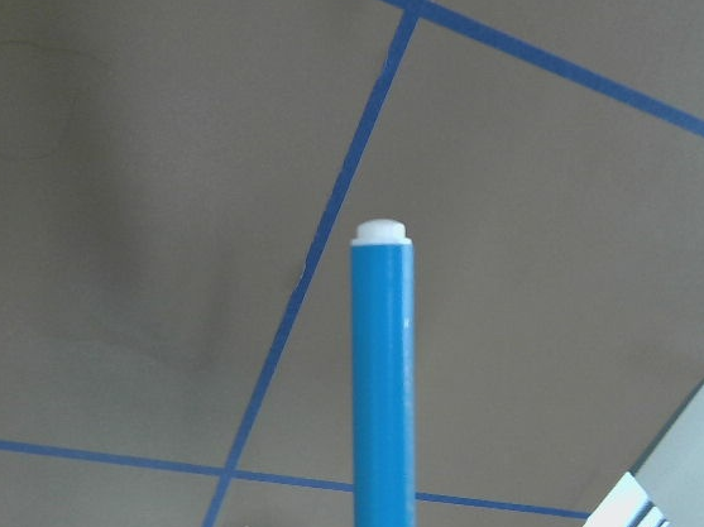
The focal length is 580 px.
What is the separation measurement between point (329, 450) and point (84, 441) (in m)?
0.197

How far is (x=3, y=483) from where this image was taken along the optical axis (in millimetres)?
454

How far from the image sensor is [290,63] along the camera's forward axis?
1.121 ft

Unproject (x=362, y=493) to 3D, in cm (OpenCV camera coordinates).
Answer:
(0.2, 5.0, 12.6)

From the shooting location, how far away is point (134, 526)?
49.9 centimetres

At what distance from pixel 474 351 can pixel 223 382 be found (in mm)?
199

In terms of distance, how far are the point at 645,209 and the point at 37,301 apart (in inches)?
17.04

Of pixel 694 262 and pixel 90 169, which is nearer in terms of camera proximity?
pixel 90 169

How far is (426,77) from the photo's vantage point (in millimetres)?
359

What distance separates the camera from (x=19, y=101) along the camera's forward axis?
0.326m

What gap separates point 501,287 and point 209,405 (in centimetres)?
24.2

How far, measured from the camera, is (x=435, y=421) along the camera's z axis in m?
0.498

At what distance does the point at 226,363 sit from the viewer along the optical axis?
434mm

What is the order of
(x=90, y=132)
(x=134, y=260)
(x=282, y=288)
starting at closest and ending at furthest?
(x=90, y=132) → (x=134, y=260) → (x=282, y=288)

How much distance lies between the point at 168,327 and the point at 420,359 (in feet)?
0.637

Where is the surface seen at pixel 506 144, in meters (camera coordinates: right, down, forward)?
(0.101, -0.078, 0.388)

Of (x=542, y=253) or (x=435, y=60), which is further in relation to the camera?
(x=542, y=253)

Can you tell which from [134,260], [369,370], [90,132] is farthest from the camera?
[134,260]

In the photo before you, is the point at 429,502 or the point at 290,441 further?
the point at 429,502

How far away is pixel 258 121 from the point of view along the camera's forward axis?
0.355m

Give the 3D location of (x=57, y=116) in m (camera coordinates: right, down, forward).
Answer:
(-0.171, -0.085, 0.333)

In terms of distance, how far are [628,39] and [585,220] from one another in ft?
0.404

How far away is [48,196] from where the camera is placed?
1.163 ft
